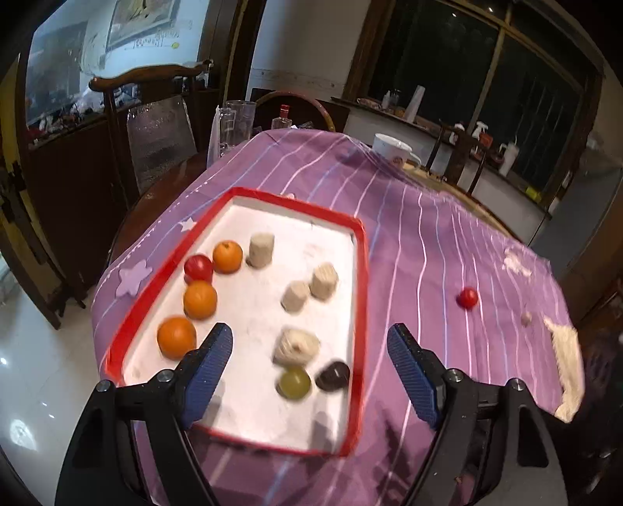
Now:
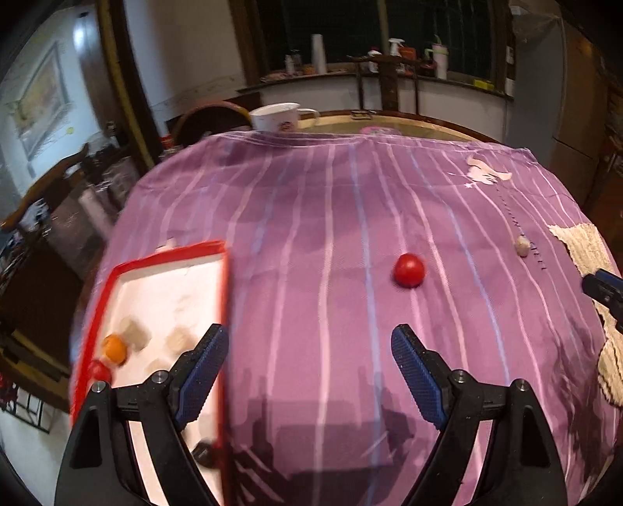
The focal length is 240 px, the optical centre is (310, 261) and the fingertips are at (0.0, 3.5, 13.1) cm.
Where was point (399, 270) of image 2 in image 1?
[464, 295]
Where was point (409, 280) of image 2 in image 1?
[468, 304]
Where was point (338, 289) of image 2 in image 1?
[426, 290]
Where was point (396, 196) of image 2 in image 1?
[463, 251]
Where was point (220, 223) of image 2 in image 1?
[344, 205]
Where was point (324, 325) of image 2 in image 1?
[417, 306]
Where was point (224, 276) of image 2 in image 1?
[364, 248]
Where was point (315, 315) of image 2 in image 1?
[412, 298]
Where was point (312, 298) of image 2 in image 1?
[410, 287]
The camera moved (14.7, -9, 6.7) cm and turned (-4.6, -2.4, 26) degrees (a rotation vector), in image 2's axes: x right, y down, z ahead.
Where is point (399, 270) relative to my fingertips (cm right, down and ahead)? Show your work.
Match in image 1: (464, 295)
Lens distortion: too large to triangulate
Depth by eye ≈ 21.7 cm
Right of the camera ≈ 8.5 cm
Down from the camera ≈ 0.9 cm
From the fingertips = (right, down, depth) − fingertips = (8.5, 0.9, 21.7) − (0.0, 3.5, 13.1) = (8.5, -2.6, 8.6) cm
Is that point where the fingertips would close? no
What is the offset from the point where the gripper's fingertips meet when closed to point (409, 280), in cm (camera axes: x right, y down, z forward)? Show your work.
Match in image 1: (468, 304)
Lens distortion: too large to triangulate
Depth by eye ≈ 21.6 cm
Right of the camera ≈ 9.5 cm
Down from the camera ≈ 1.9 cm
From the fingertips = (right, down, depth) − fingertips = (9.5, 1.9, 21.6) − (0.0, 3.5, 13.1) = (9.5, -1.6, 8.5) cm
Is that point where the fingertips would close? no
